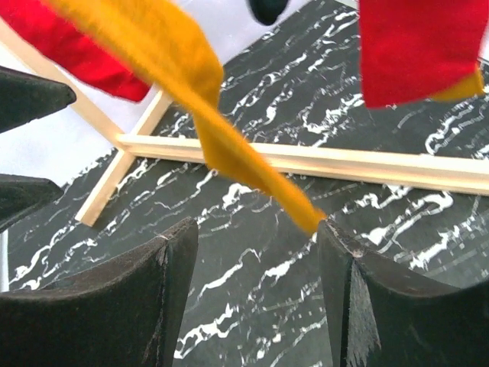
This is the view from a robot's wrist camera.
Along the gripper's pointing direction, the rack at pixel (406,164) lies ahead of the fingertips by 5.6 inches.
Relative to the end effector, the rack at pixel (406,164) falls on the right.
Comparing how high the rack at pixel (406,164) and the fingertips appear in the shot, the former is higher.
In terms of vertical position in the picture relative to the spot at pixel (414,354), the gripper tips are further up.
